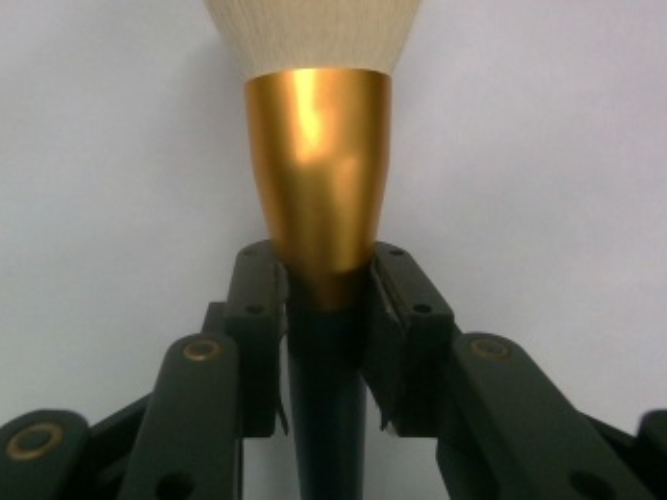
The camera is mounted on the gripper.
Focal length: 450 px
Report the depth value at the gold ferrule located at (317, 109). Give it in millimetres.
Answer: Maybe 71 millimetres.
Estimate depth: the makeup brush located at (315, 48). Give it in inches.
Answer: 2.7 inches or so.
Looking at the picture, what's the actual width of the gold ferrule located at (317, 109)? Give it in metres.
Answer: About 0.021 metres across.
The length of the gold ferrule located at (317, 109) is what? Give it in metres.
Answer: It measures roughly 0.040 metres.
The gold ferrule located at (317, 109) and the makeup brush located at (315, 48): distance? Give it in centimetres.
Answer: Close to 0.9 centimetres.
